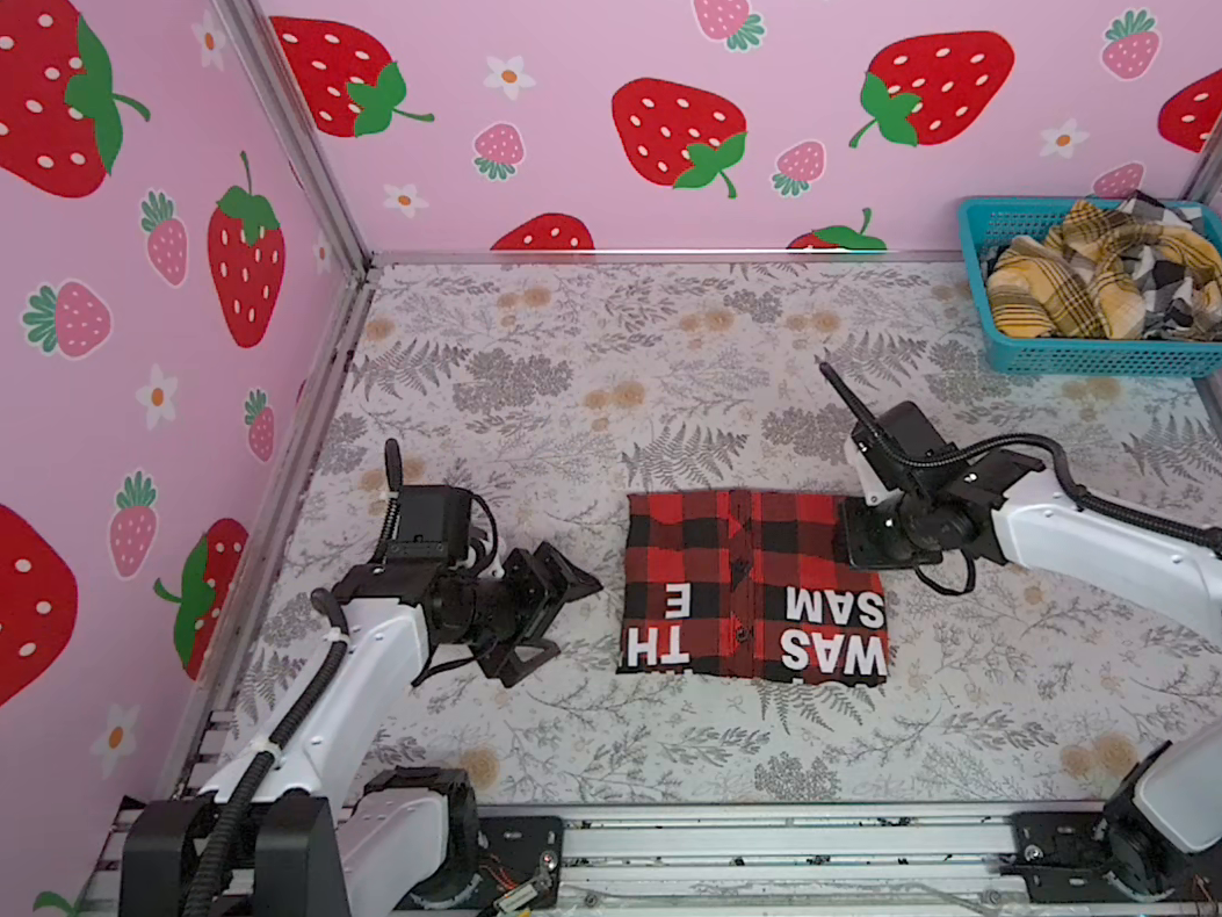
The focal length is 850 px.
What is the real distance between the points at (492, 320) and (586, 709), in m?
0.533
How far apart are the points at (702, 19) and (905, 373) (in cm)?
50.9
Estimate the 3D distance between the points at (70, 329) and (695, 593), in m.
0.612
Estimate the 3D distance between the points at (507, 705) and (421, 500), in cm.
27.2
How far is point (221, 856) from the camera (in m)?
0.434
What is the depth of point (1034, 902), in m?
0.735
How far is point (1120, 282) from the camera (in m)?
1.070
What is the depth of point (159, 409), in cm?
83.5
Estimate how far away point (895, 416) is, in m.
0.714
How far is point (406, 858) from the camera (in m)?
0.590
